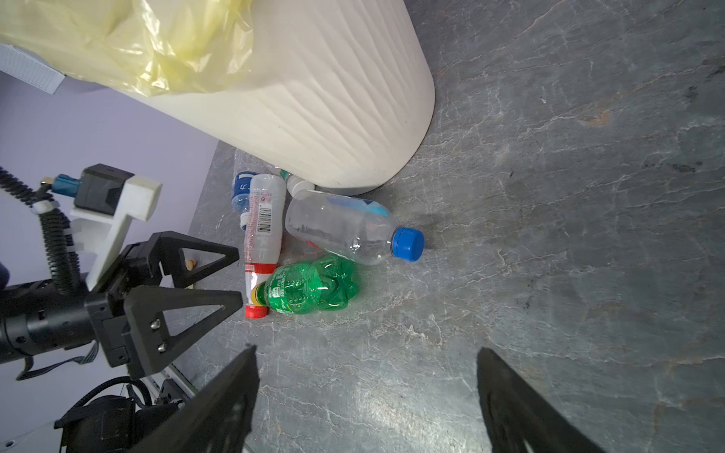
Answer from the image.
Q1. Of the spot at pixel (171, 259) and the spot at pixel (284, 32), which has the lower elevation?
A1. The spot at pixel (171, 259).

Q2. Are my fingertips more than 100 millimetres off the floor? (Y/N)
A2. Y.

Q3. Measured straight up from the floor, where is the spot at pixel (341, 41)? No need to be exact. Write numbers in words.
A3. One hundred sixty-two millimetres.

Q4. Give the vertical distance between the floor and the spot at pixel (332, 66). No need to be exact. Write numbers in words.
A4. One hundred fifty-seven millimetres.

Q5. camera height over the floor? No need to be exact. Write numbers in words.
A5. Two hundred sixty-one millimetres.

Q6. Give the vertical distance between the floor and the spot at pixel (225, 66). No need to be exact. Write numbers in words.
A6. Two hundred sixteen millimetres.

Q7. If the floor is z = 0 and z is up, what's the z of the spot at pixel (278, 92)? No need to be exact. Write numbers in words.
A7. One hundred seventy-seven millimetres.

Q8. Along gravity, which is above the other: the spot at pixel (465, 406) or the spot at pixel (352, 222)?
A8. The spot at pixel (352, 222).

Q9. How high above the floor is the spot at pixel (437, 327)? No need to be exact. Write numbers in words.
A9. Zero millimetres.

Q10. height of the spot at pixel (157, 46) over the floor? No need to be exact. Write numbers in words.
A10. Two hundred forty-four millimetres.

